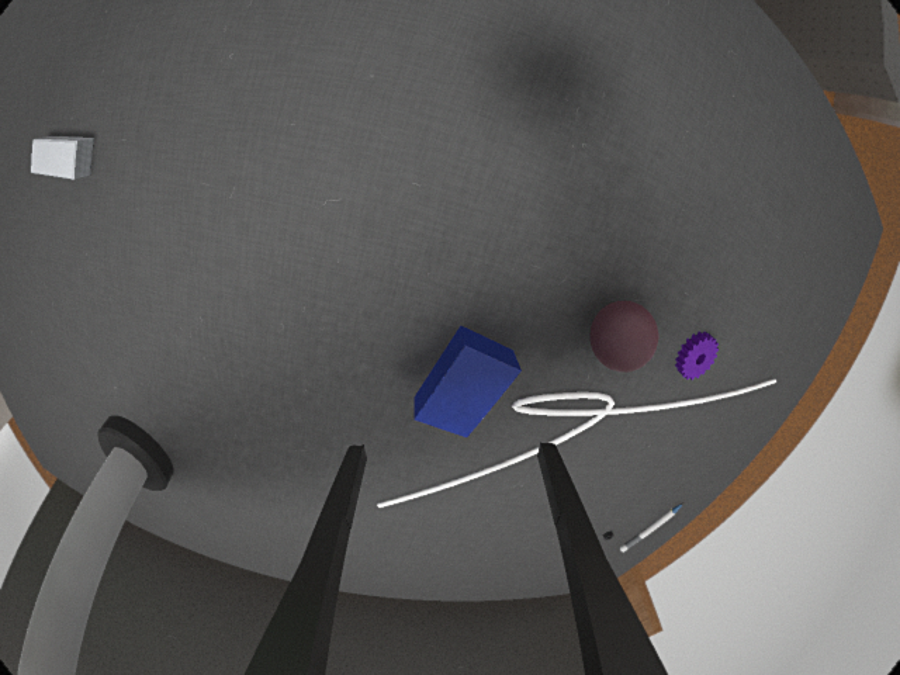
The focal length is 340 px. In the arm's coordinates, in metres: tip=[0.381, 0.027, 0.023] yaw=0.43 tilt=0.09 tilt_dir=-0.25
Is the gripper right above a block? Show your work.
Block: pixel (466, 383)
Spot straight below the gripper: (445, 391)
Offset right in the picture ~ 0.011 m
Offset up in the picture ~ 0.005 m
Picture right, in the arm's axes = (cos(yaw), sin(yaw)) = (cos(0.43), sin(0.43)) = (0.909, 0.417)
Picture up, in the arm's axes = (-sin(yaw), cos(yaw)) = (-0.417, 0.909)
Move = offset right * picture right + offset up * picture up = 0.011 * (0.909, 0.417) + 0.005 * (-0.417, 0.909) = (0.008, 0.009) m
Goal = tip + move = (0.381, 0.027) + (0.008, 0.009) = (0.389, 0.036) m
Length of the move = sqrt(0.008**2 + 0.009**2) = 0.012 m
Lined up (within 0.02 m)? 0.012 < 0.02, so yes
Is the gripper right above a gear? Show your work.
Gear: pixel (691, 353)
Spot straight below the gripper: (445, 391)
Offset right in the picture ~ 0.173 m
Offset up in the picture ~ 0.004 m
Picture right, in the arm's axes = (cos(yaw), sin(yaw)) = (cos(0.43), sin(0.43)) = (0.909, 0.417)
Picture up, in the arm's axes = (-sin(yaw), cos(yaw)) = (-0.417, 0.909)
Move = offset right * picture right + offset up * picture up = 0.173 * (0.909, 0.417) + 0.004 * (-0.417, 0.909) = (0.156, 0.076) m
Goal = tip + move = (0.381, 0.027) + (0.156, 0.076) = (0.537, 0.103) m
Length of the move = sqrt(0.156**2 + 0.076**2) = 0.174 m
Lined up (within 0.02 m)? 0.174 >= 0.02, so no
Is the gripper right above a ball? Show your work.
Ball: pixel (623, 336)
Spot straight below the gripper: (445, 391)
Offset right in the picture ~ 0.090 m
Offset up in the picture ~ 0.037 m
Picture right, in the arm's axes = (cos(yaw), sin(yaw)) = (cos(0.43), sin(0.43)) = (0.909, 0.417)
Picture up, in the arm's axes = (-sin(yaw), cos(yaw)) = (-0.417, 0.909)
Move = offset right * picture right + offset up * picture up = 0.090 * (0.909, 0.417) + 0.037 * (-0.417, 0.909) = (0.066, 0.071) m
Goal = tip + move = (0.381, 0.027) + (0.066, 0.071) = (0.447, 0.098) m
Length of the move = sqrt(0.066**2 + 0.071**2) = 0.097 m
Lined up (within 0.02 m)? 0.097 >= 0.02, so no
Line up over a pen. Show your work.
Pen: pixel (650, 528)
Spot straight below the gripper: (445, 391)
Offset right in the picture ~ 0.270 m
Offset up in the picture ~ -0.289 m
Picture right, in the arm's axes = (cos(yaw), sin(yaw)) = (cos(0.43), sin(0.43)) = (0.909, 0.417)
Picture up, in the arm's axes = (-sin(yaw), cos(yaw)) = (-0.417, 0.909)
Move = offset right * picture right + offset up * picture up = 0.270 * (0.909, 0.417) + (-0.289) * (-0.417, 0.909) = (0.366, -0.150) m
Goal = tip + move = (0.381, 0.027) + (0.366, -0.150) = (0.747, -0.123) m
Length of the move = sqrt(0.366**2 + (-0.150)**2) = 0.396 m
Lined up to begin with (within 0.02 m)? 0.396 >= 0.02, so no
